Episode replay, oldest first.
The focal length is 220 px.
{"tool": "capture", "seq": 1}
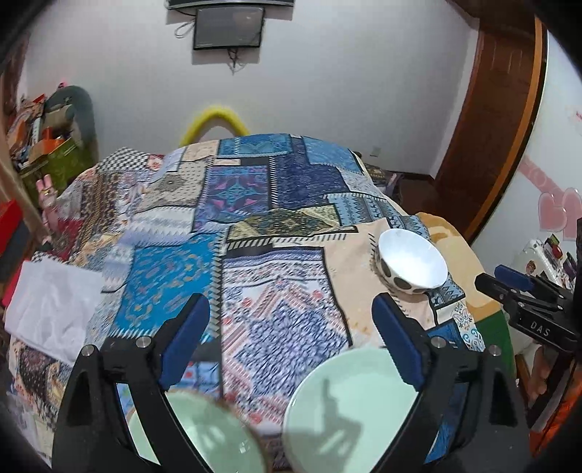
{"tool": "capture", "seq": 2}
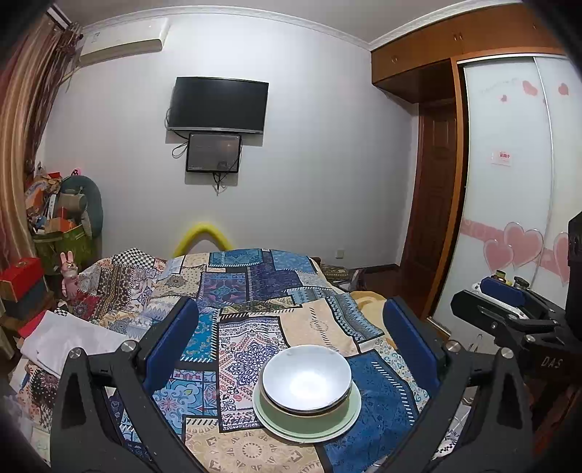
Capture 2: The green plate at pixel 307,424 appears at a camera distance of 25.5 centimeters.
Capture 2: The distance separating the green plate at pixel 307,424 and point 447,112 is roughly 259.0 centimeters.
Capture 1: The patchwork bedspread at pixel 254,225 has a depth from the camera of 44.2 centimeters.
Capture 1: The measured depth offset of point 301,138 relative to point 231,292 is 45.3 centimeters.
